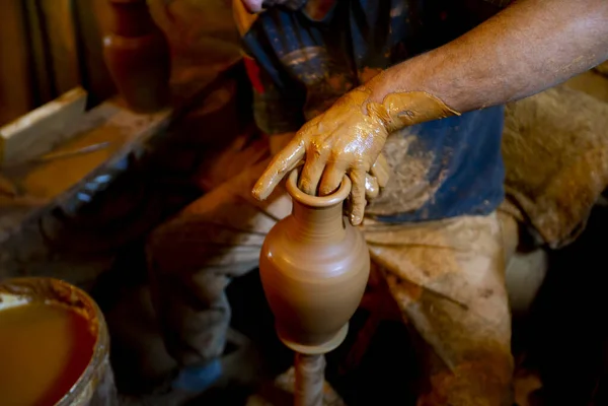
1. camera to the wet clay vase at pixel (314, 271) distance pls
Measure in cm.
107.1 centimetres
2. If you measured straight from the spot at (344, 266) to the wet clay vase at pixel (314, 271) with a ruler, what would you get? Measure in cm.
3.6 centimetres
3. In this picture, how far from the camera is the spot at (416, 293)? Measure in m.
1.324 metres
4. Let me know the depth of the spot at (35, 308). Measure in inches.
49.3 inches
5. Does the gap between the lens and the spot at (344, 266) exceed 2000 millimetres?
no
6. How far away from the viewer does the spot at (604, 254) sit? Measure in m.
1.570 metres
